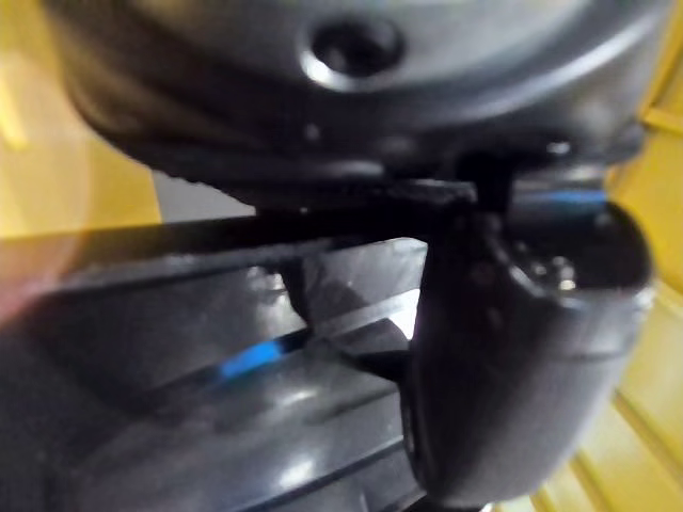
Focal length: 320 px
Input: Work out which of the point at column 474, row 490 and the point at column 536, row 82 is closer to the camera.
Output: the point at column 536, row 82
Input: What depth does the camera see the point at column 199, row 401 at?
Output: 8.6 centimeters
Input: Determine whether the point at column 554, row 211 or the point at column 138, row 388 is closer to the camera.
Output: the point at column 554, row 211
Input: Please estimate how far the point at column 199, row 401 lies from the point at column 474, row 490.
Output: 7.2 centimeters
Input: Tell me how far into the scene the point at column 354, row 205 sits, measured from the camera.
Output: 7.4 centimeters
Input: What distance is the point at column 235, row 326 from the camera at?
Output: 8.0 centimeters
